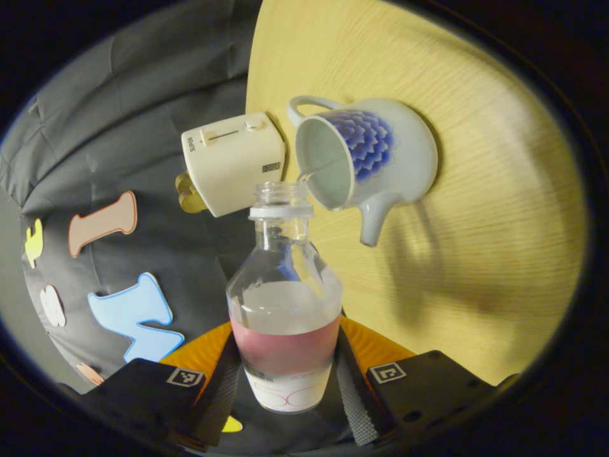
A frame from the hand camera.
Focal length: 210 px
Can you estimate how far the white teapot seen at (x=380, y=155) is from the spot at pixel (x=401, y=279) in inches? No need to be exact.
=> 7 inches
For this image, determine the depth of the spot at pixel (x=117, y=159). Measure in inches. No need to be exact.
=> 11 inches
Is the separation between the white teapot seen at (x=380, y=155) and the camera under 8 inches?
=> Yes
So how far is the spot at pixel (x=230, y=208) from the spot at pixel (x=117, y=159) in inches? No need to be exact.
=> 13 inches
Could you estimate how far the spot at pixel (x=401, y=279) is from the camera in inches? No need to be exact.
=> 8 inches
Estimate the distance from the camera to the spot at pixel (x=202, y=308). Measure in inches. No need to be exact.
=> 17 inches
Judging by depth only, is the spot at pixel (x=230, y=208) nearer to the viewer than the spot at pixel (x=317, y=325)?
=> No
